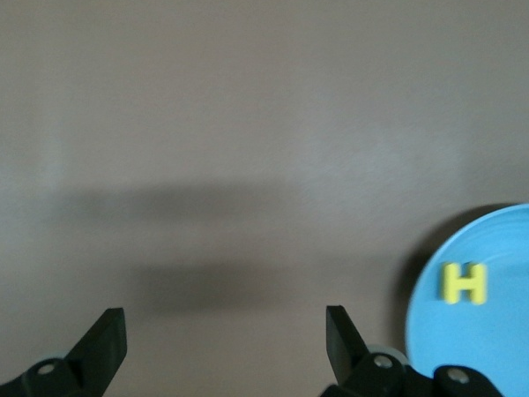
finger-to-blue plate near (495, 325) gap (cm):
23.4
